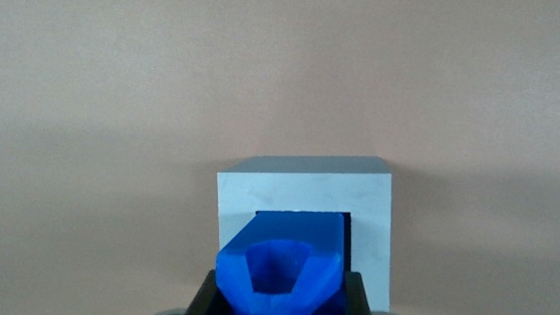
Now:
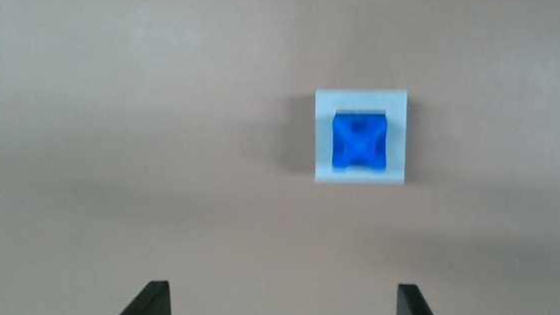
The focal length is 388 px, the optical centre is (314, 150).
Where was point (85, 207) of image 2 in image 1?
out of view
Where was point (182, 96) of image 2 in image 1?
[22, 158]
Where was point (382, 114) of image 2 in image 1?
[345, 213]
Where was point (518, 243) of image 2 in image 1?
out of view
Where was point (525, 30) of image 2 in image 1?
out of view
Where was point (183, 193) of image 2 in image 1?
[30, 313]
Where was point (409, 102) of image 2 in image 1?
[396, 168]
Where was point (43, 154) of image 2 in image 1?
out of view
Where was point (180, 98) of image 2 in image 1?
[19, 162]
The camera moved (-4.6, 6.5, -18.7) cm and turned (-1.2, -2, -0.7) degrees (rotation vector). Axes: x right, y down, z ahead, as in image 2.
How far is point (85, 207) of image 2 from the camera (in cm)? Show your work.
In image 1: out of view, so can't triangulate
Depth ≈ 51.5 cm
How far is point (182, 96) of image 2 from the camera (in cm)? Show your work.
In image 1: (22, 158)
Lens distortion: small
Without the rotation = (22, 158) rotated by (1.2, 2, 0.7) degrees = (43, 146)
Disparity in x = 43 − 182 = -139 px
Pixels from centre = 43 − 314 = -271 px
Depth = (focal length × move right − pixels from centre × move ahead) ÷ disparity = (388 × (-4.6) − (-271) × (-18.7)) ÷ (-139) = (-1784.8 − 5067.7) ÷ (-139) = -6852.5 ÷ (-139) = 49.3 cm
